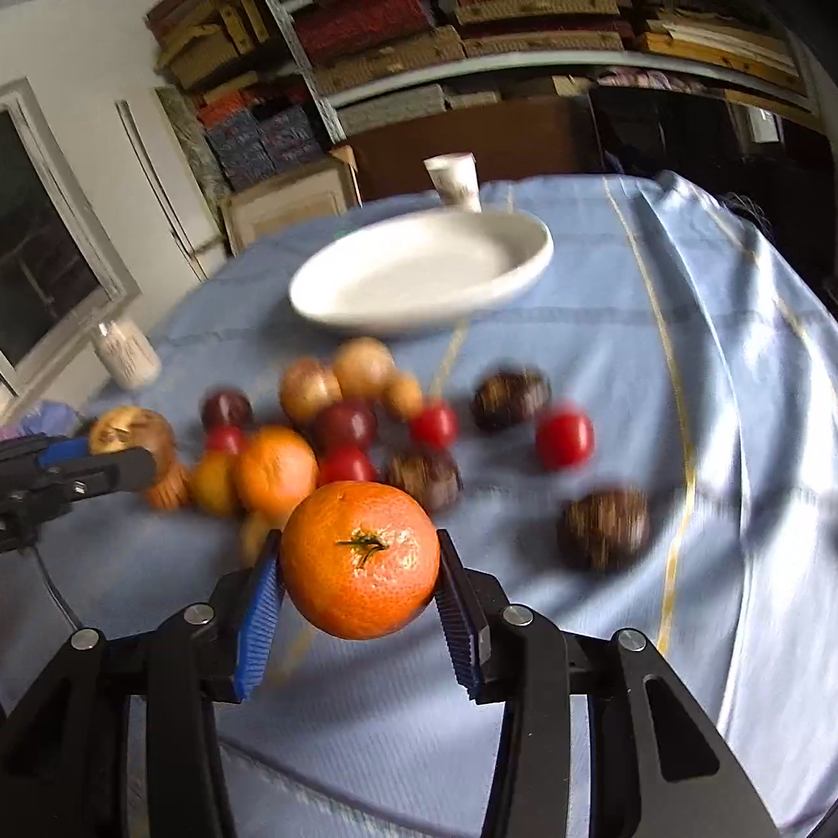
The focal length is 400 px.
Jaw opening for the orange at (359, 554) (inches)? Return JSON.
Answer: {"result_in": 1.7}
Which is nearer to the camera, would you say: the white plate at (413, 272) or the paper cup at (452, 173)? Return JSON.
Answer: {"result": "white plate"}
Depth-wise, the brownish round fruit at (363, 365) or the orange at (359, 554): which comes first? Return JSON.
Answer: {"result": "orange"}
